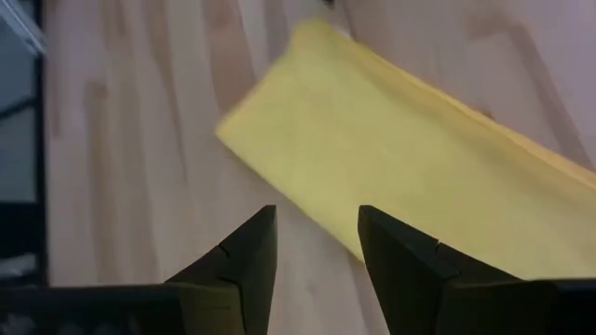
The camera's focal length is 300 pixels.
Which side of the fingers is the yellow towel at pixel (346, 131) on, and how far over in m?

right by 0.032 m

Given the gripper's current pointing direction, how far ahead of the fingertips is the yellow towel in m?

0.153 m

